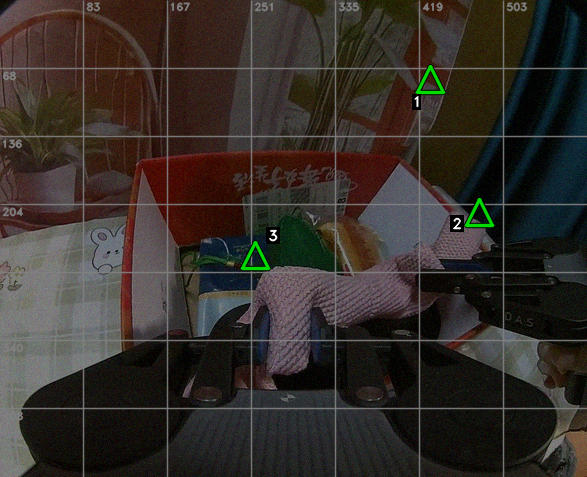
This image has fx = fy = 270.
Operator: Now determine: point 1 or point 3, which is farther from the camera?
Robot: point 1
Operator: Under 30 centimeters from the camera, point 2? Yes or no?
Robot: no
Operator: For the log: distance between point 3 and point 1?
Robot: approximately 44.8 centimeters
